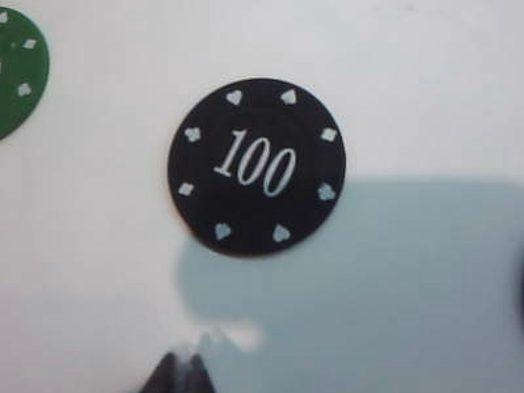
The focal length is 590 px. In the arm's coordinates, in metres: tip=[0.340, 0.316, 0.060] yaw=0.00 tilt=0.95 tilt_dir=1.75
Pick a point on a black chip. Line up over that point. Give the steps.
Black chip: at (257, 168)
Spot straight below the gripper: (221, 357)
Error right in the picture ≈ 0.007 m
Error up in the picture ≈ 0.037 m
Picture right, in the arm's axes = (cos(yaw), sin(yaw)) = (cos(0.00), sin(0.00)) = (1.000, 0.000)
Picture up, in the arm's axes = (-sin(yaw), cos(yaw)) = (0.000, 1.000)
Move = error right × picture right + error up × picture up = 0.007 × (1.000, 0.000) + 0.037 × (0.000, 1.000) = (0.007, 0.037) m
New position = tip + move = (0.340, 0.316) + (0.007, 0.037) = (0.347, 0.353) m
Length of the move = √(0.007² + 0.037²) = 0.038 m
Already lined up (within 0.02 m)? 0.038 ≥ 0.02, so no
